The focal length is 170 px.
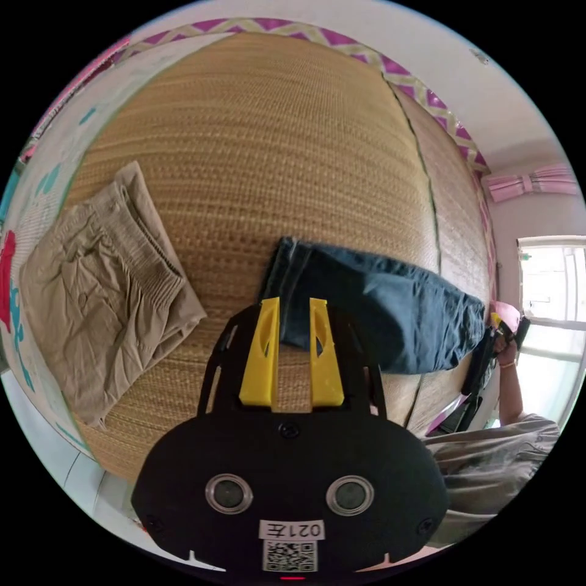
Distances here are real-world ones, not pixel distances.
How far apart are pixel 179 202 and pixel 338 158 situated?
1.157 feet

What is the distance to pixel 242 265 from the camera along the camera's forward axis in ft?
0.88

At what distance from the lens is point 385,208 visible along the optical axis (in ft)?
1.19

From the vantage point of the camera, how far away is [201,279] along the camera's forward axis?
24.9cm

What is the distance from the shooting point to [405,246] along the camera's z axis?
1.268ft

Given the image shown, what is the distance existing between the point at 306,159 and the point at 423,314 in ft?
1.61

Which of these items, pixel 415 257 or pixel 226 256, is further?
pixel 415 257

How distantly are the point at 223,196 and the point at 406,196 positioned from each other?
488mm

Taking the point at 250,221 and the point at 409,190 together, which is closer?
the point at 250,221

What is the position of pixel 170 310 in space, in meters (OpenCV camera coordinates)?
(-0.191, 0.017, 0.222)

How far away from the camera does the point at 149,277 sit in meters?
0.20

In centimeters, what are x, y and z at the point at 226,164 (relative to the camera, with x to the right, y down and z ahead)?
(-12.7, -24.9, 24.6)

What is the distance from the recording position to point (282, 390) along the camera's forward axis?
11.54 inches

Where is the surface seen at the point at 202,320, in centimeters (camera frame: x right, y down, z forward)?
(-14.9, 3.5, 25.2)

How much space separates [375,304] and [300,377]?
0.21 m

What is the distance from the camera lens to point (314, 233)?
30.3cm

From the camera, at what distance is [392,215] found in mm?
370

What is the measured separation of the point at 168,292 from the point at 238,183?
0.717 ft

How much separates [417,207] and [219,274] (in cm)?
58.2

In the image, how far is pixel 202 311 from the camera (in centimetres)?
25.1
